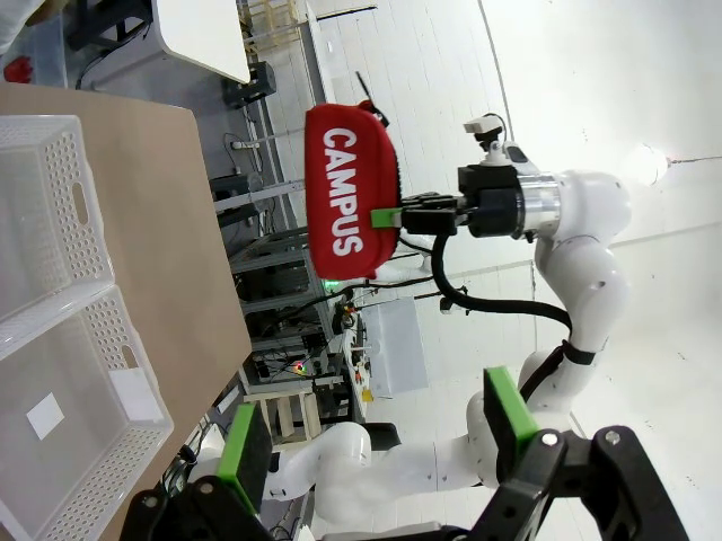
(1) Next: overall length of the pouch. Tell me briefly.
Solution: 20.2 centimeters, roughly.
(2) Before the grasp: does the pouch fit within a 7.3 centimeters grip aperture? True or false?
Solution: False
(3) How far does the camera sit from the pouch? Tell me briefly.
Solution: Looks like 46.1 centimeters.
